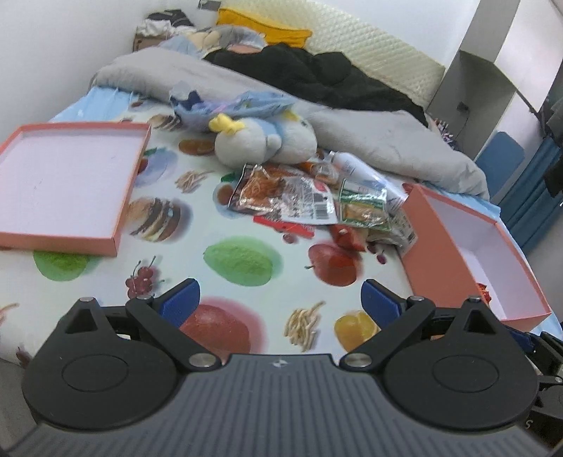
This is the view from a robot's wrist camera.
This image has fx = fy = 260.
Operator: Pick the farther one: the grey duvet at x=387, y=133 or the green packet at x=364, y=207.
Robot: Looks like the grey duvet.
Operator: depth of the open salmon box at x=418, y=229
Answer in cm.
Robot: Close to 43.1 cm.
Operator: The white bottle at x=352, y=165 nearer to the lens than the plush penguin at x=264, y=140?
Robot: No.
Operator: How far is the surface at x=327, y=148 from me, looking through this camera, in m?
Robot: The depth is 0.680 m.
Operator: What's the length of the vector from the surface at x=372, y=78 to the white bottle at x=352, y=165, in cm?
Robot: 73.0 cm
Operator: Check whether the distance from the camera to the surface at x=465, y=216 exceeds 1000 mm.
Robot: No.
